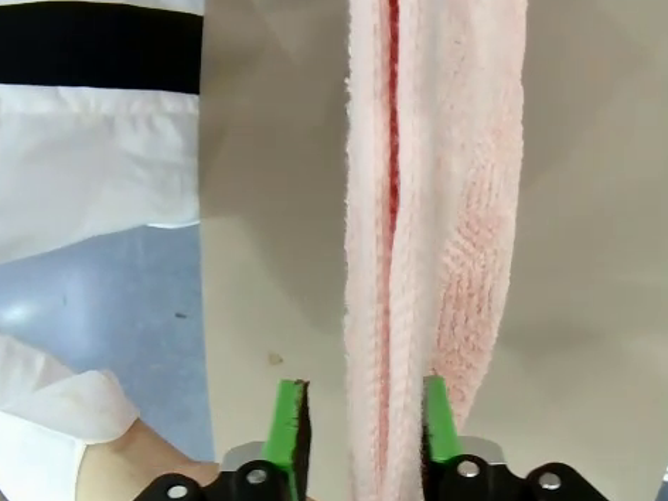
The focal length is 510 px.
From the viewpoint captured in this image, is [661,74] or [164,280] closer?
[661,74]

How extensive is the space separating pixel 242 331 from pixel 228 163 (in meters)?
0.205

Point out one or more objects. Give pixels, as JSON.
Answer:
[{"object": "towel", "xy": [438, 133]}]

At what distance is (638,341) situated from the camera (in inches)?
18.50

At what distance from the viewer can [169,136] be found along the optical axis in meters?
0.550

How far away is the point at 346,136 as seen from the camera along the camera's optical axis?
0.531m

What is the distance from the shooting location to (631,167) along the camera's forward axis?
17.37 inches

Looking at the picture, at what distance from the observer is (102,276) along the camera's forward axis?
183.5 centimetres

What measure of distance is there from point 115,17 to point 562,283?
20.64 inches

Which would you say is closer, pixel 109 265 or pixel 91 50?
pixel 91 50

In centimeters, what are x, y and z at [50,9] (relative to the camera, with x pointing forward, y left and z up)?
(37.4, 25.5, 21.5)

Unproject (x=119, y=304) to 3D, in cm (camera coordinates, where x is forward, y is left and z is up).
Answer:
(183.3, 81.7, -20.0)

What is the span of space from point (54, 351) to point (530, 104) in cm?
222.0

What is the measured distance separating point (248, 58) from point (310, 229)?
20.8 centimetres

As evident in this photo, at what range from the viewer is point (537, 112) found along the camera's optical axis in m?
0.463

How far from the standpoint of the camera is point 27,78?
372mm

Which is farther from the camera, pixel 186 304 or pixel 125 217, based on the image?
pixel 186 304

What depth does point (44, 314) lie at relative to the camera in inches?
79.13
